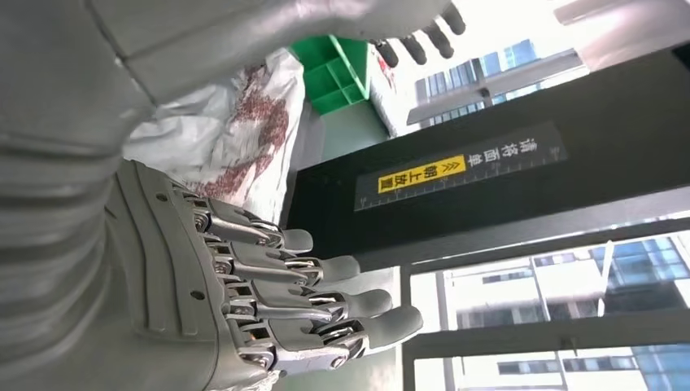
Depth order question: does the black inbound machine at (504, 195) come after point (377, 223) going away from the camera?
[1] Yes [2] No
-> 2
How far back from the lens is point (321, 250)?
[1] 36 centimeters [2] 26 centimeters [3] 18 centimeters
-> 1
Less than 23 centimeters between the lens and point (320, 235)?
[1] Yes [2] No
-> 2
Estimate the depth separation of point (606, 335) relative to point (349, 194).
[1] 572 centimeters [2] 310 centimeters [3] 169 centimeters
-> 3
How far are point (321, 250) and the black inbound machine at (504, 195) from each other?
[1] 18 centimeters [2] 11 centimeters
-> 1
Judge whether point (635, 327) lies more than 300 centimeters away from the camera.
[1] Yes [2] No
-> 2
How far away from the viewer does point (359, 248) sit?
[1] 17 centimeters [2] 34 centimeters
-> 2
